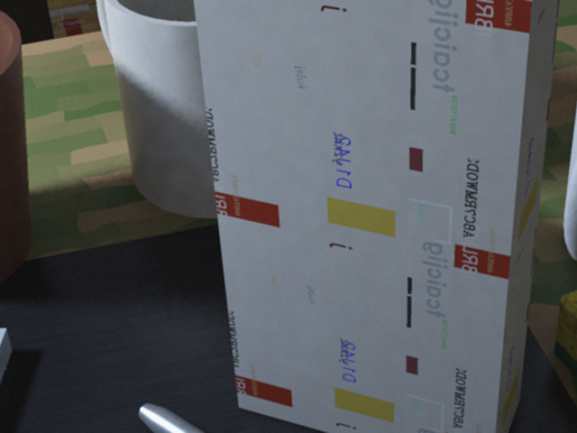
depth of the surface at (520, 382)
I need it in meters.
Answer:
0.397 metres
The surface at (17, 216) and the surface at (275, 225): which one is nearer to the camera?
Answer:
the surface at (275, 225)
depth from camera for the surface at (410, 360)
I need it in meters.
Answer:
0.361 metres
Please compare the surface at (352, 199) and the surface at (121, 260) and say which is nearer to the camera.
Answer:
the surface at (352, 199)
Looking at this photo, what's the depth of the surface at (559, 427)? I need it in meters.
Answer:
0.395 metres
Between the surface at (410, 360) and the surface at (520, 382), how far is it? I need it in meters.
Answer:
0.056 metres
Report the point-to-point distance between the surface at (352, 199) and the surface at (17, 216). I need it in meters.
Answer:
0.178 metres
